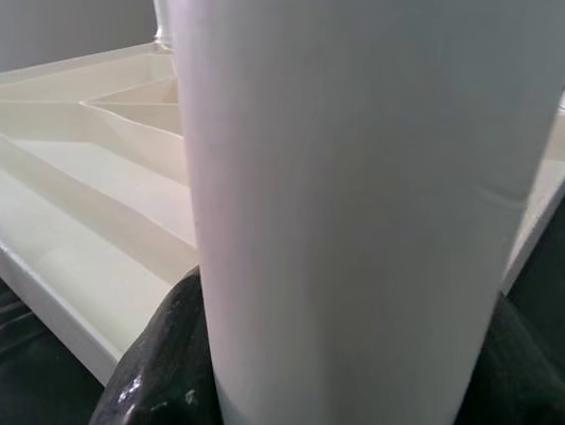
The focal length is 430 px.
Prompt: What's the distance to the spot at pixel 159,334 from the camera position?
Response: 0.06 metres

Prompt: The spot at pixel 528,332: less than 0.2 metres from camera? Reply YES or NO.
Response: YES

